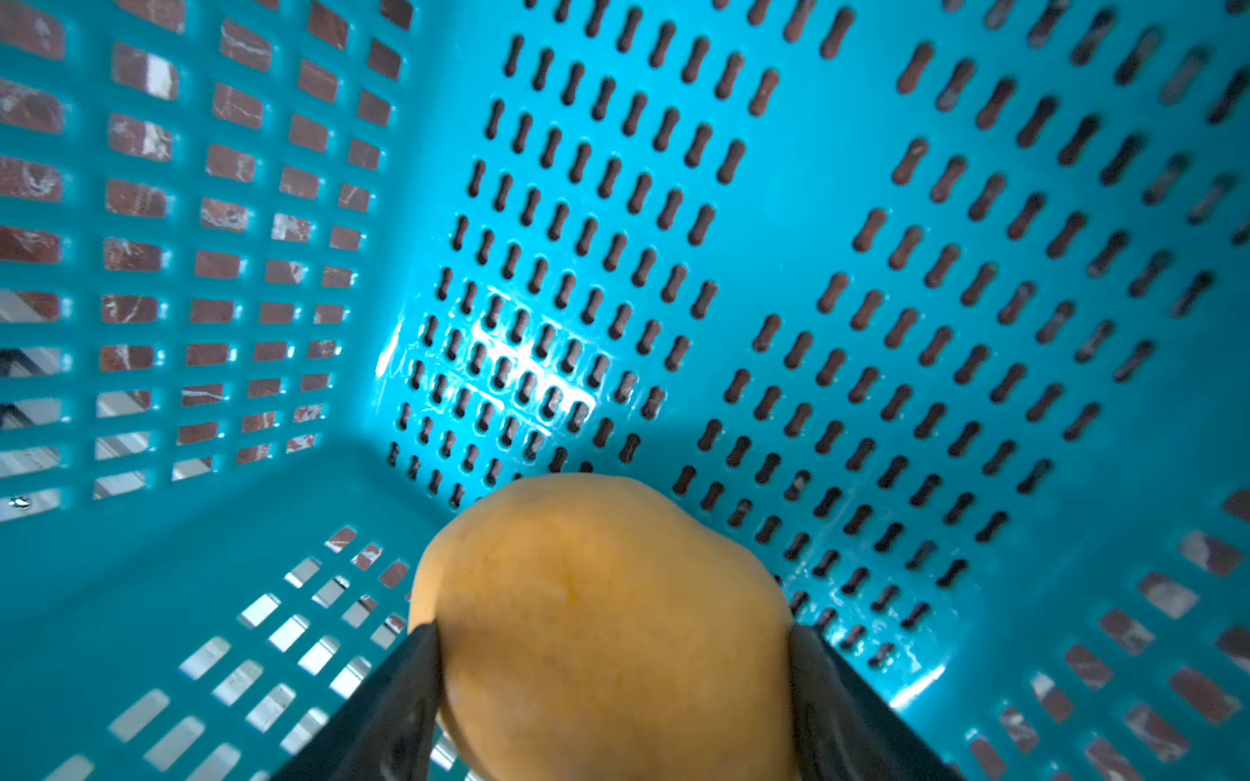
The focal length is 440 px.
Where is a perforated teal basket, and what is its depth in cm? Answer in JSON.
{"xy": [822, 264], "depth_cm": 10.8}
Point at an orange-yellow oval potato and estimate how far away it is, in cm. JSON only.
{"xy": [614, 619], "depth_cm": 8.1}
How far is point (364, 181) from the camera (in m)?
0.12
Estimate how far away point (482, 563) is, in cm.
8.9
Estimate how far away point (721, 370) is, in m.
0.12
